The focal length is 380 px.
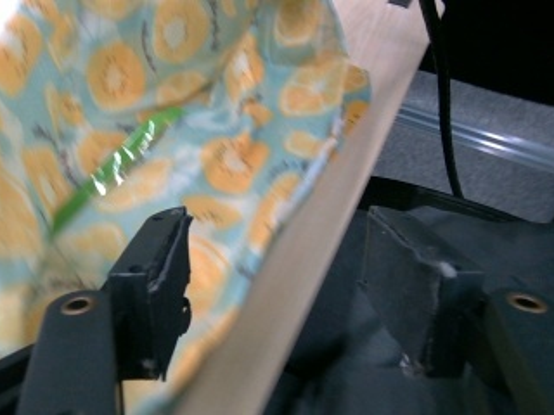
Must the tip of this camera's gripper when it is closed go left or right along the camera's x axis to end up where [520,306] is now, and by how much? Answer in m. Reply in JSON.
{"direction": "right", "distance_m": 0.040}

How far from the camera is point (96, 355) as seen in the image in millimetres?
54

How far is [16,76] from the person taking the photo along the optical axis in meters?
0.188

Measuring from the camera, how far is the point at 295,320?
0.209 meters

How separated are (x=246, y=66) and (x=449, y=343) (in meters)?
0.238

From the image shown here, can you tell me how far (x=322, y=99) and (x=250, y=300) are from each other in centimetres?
14.2

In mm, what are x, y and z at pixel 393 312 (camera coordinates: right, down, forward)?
(27, 24, 89)

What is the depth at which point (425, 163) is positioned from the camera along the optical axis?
1.063 metres

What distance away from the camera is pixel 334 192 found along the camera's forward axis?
262 mm

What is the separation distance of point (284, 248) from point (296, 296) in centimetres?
3.2

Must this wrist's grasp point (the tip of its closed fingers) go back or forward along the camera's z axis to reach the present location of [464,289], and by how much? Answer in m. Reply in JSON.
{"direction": "back", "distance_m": 0.041}

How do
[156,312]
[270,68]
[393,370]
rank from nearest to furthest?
[156,312]
[393,370]
[270,68]

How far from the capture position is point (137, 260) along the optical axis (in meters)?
0.075

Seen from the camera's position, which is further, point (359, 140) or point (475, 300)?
point (359, 140)

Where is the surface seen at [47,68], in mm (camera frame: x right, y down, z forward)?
(-130, -79, 203)

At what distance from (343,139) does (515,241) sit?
148mm

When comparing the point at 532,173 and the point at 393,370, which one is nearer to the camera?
the point at 393,370

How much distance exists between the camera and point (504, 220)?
327mm

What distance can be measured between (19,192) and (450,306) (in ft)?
0.666

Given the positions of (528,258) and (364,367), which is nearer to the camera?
(364,367)

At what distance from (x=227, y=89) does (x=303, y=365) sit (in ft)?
0.648

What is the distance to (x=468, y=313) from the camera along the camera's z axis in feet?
0.240

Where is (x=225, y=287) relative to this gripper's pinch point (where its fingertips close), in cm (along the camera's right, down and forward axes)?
(-2.7, 3.3, 7.4)

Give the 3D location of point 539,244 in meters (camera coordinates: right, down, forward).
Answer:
(0.189, 0.027, 0.284)

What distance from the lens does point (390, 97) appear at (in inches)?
12.59

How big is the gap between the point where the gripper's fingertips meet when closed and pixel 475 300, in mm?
55

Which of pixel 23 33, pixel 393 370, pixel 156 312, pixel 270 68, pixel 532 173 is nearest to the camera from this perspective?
pixel 156 312
